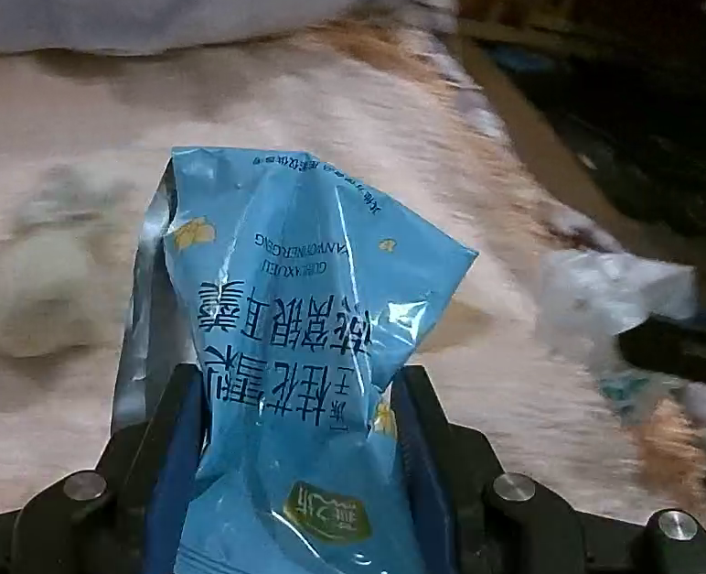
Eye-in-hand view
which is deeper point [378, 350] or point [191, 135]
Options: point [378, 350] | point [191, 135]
point [191, 135]
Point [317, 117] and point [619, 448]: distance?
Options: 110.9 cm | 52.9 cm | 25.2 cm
25.2 cm
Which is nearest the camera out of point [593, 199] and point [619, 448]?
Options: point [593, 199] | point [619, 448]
point [619, 448]
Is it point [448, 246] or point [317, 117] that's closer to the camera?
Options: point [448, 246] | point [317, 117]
point [448, 246]
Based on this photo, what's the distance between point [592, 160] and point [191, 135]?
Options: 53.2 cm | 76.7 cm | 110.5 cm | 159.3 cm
110.5 cm
